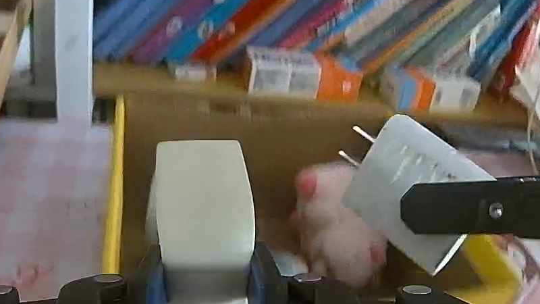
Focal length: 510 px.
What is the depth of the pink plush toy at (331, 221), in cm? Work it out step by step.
Real size: about 10.5 cm
Edges: (308, 167), (360, 287)
Size in pixels = sqrt((360 - 308)^2 + (287 - 167)^2) = 131 px
Depth = focal length * real size / size in pixels = 510 * 10.5 / 131 = 40.9 cm
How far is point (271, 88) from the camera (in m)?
0.61
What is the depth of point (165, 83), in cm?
61.1
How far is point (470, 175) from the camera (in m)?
0.16
